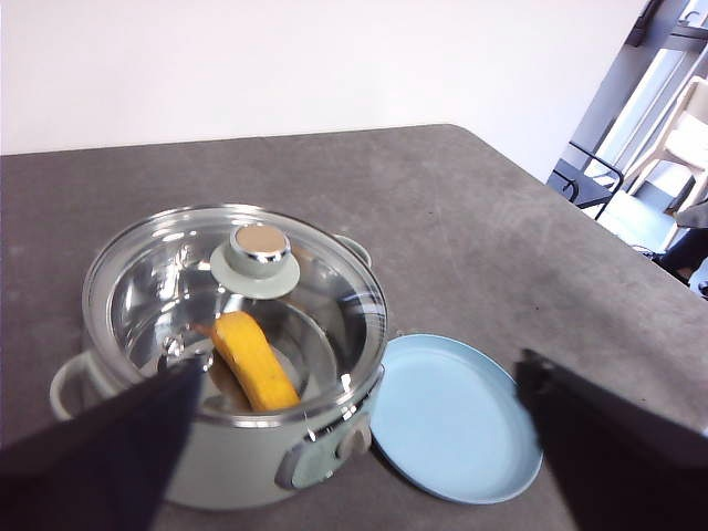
the knob at x=256, y=256 lateral side relative to the gripper = Left.
the knob at x=256, y=256 forward distance from tips along the gripper's pointing direction = 237 mm.
